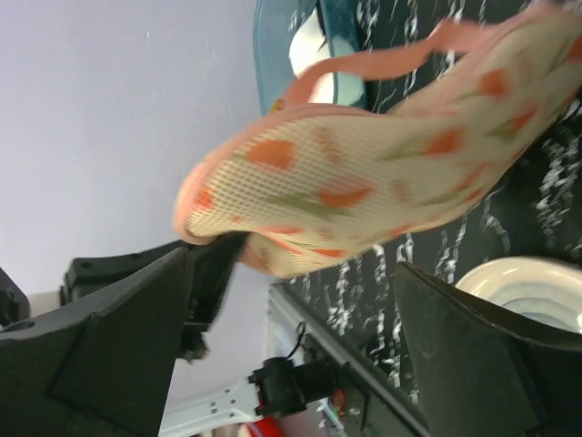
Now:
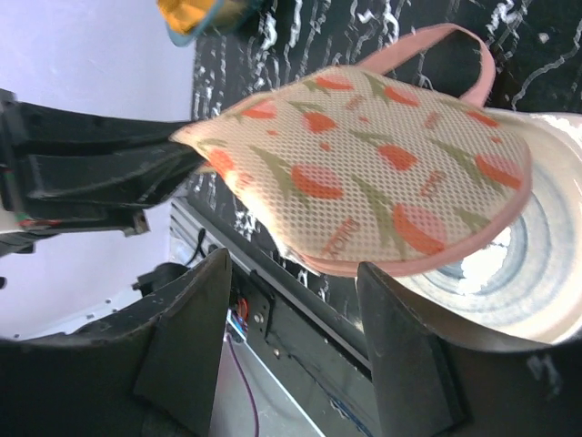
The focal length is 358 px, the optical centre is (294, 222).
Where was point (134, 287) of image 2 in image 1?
[250, 380]
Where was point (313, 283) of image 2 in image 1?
[405, 384]
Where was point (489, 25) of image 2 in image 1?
[542, 185]
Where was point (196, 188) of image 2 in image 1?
[292, 281]
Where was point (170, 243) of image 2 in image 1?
[269, 327]
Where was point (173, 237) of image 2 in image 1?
[271, 321]
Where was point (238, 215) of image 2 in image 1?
[331, 310]
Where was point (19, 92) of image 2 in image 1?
[160, 215]
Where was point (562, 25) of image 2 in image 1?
out of view
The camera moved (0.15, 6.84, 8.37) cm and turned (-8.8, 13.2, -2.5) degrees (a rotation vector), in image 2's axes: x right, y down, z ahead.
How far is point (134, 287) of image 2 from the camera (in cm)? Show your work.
Same point in image 1: (250, 380)
Lens distortion: small
Corrected for the turn = (250, 380) rotated by (8.8, -13.2, 2.5) degrees = (161, 321)
Disparity in y = 321 − 287 = 34 px
Pixels from centre = 321 − 222 = 99 px
Depth = (focal length × move down − pixels from centre × move ahead) ÷ disparity = (358 × 6.84 − 99 × 8.37) ÷ 34 = (2448.72 − 828.63) ÷ 34 = 1620.09 ÷ 34 = 47.6 cm
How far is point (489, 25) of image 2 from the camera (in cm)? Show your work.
Same point in image 1: (542, 185)
Lens distortion: small
Corrected for the turn = (542, 185) rotated by (8.8, -13.2, 2.5) degrees = (442, 144)
Disparity in y = 144 − 25 = 119 px
Pixels from centre = 144 − 222 = -78 px
Depth = (focal length × move down − pixels from centre × move ahead) ÷ disparity = (358 × 6.84 − (-78) × 8.37) ÷ 119 = (2448.72 − (-652.86)) ÷ 119 = 3101.58 ÷ 119 = 26.1 cm
